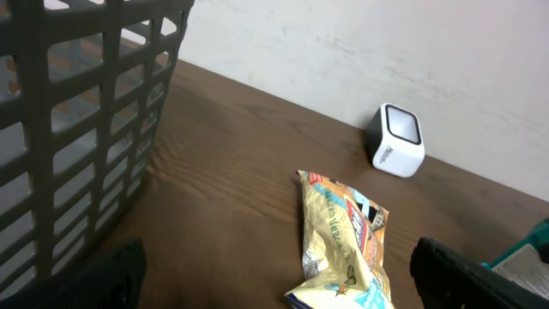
Should the TCP slide left or right to align with the bag at x=346, y=283?

I'd say right.

In the gripper frame, how far must I translate up or down so I'm aligned with the bag at x=346, y=283? Round it.

Go 11 centimetres down.

